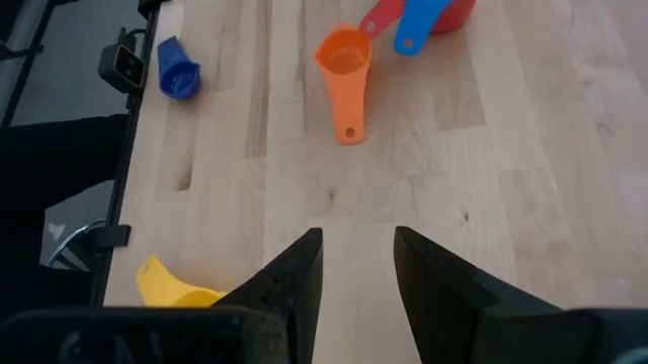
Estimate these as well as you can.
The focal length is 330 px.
Query: If this photo is mirrored horizontally, which side of the orange cup at x=342, y=56 will the blue cup at x=178, y=70 be on, left or right?
A) right
B) left
Result: A) right
Query: Which direction, right or left, in the camera's frame, would you tell someone to slide the gripper so it sits level with the blue cup at x=178, y=70 side to side?
A) right
B) left
Result: B) left
